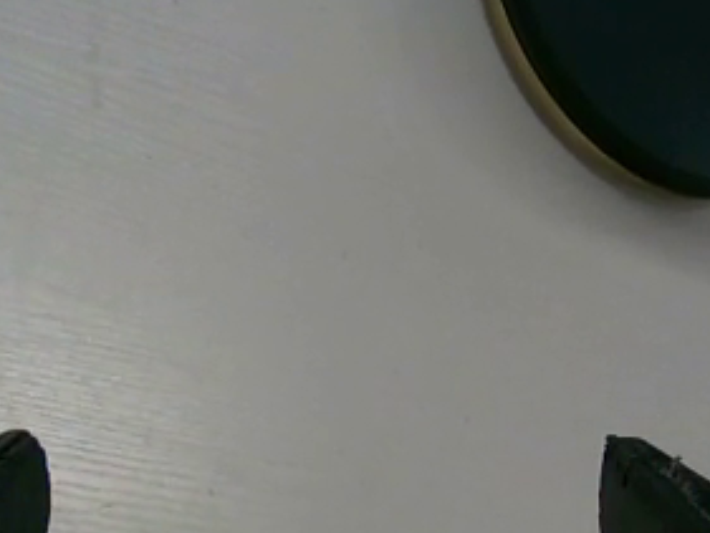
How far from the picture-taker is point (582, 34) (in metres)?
0.48

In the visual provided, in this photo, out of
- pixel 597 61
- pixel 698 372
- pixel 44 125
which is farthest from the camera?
pixel 698 372

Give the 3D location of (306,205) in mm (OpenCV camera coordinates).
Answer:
(-20, -25, 425)

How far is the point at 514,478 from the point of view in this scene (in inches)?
17.06

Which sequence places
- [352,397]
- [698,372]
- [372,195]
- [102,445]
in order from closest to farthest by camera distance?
[102,445] → [352,397] → [372,195] → [698,372]

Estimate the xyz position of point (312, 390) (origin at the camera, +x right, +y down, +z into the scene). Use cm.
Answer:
(-1.7, 5.0, 39.8)

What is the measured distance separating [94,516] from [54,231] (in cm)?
10.5

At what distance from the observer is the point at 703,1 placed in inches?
16.82

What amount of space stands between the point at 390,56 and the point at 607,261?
150mm

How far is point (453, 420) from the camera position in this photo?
427 millimetres

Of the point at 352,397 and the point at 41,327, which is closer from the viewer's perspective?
the point at 41,327

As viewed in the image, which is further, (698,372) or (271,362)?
(698,372)

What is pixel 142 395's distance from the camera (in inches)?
14.29

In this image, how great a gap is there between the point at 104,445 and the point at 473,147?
231 mm

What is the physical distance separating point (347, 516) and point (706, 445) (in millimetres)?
214

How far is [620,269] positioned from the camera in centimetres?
50.6

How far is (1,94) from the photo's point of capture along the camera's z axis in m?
0.37

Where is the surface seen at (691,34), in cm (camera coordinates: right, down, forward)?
(14.6, -10.1, 44.0)

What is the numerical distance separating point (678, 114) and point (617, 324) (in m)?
0.10

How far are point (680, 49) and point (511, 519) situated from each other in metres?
0.22

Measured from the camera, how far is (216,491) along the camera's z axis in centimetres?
36.4

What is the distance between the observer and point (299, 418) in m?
0.39
